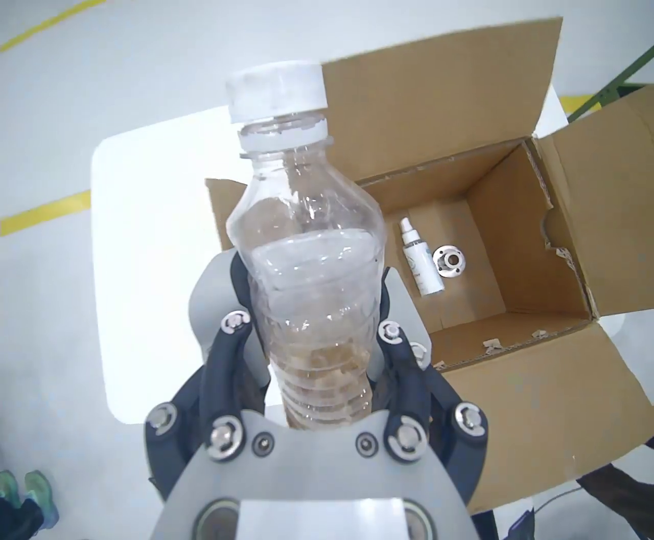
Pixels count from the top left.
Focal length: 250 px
Query: What's the distance to pixel (409, 95) from the camera position?
Result: Approx. 23.5 centimetres
Query: Range to pixel (379, 197)?
Result: Approx. 35.4 centimetres
Query: From this vantage point, how far off is pixel (480, 171)?
Result: Approx. 35.2 centimetres
Query: From where the camera sits, does pixel (141, 177) lie nearer than pixel (519, 318)? Return a boolean.
Result: False
